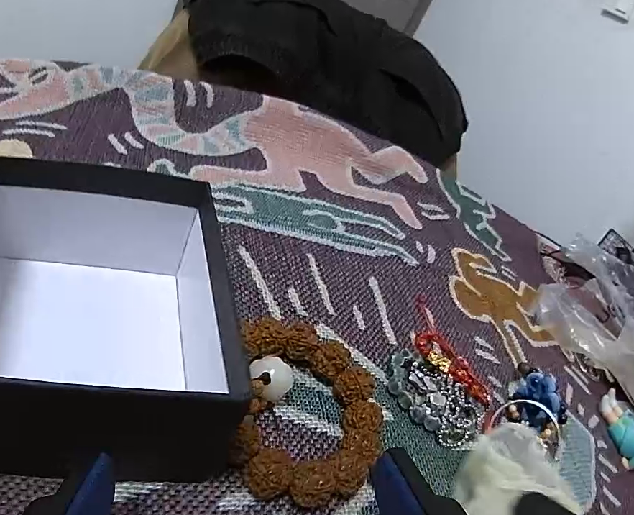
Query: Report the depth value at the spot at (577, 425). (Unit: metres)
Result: Roughly 0.307 metres from the viewpoint.
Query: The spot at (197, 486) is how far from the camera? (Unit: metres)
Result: Roughly 0.145 metres from the viewpoint.
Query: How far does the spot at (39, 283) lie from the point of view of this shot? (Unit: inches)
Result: That's 7.0 inches.
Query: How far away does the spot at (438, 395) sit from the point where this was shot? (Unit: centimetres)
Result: 23.4 centimetres.
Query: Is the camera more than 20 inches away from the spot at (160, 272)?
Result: No
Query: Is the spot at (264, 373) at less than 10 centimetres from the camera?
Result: No
